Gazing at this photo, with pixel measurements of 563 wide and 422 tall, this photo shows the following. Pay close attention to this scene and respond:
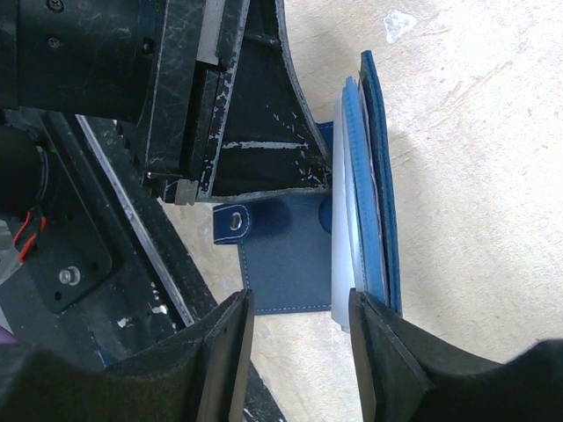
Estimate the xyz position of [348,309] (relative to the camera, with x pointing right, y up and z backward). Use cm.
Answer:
(2.7, -4.0, -15.1)

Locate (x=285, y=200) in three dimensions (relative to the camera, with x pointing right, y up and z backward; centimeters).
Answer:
(0.3, 0.6, -21.6)

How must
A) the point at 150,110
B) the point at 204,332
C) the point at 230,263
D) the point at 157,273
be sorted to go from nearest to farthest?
the point at 204,332 → the point at 150,110 → the point at 230,263 → the point at 157,273

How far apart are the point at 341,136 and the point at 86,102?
0.296 ft

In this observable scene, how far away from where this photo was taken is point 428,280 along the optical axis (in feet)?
0.633

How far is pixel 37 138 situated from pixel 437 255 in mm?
279

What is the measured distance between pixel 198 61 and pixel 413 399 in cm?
10.6

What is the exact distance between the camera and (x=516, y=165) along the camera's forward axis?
178 mm

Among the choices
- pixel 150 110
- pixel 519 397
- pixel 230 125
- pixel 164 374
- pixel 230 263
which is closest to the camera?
pixel 519 397

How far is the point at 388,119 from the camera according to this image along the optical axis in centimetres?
20.2

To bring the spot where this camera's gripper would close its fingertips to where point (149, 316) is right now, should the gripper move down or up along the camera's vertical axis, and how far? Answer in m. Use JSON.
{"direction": "down", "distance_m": 0.032}

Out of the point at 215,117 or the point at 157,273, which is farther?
the point at 157,273

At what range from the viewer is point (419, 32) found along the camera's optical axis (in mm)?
196

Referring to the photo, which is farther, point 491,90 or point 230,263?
point 230,263

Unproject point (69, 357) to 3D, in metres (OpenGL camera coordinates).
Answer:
(-0.150, -0.104, -0.278)

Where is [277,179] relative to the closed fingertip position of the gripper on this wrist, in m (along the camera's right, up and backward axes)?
(-0.009, 0.052, -0.028)

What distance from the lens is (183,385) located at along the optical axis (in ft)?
0.218

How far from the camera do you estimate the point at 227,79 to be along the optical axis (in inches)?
5.04

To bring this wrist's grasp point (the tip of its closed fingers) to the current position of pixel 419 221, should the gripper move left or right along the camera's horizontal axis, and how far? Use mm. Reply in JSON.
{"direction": "right", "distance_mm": 65}

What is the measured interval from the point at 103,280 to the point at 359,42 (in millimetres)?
223

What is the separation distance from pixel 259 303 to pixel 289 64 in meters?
0.136

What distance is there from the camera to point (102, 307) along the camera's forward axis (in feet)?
0.885

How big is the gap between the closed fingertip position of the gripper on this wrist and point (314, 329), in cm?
7.8

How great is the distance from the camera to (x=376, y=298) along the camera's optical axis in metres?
0.131

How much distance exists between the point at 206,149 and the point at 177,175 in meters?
0.015

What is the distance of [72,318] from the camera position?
278 mm

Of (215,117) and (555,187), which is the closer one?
(215,117)
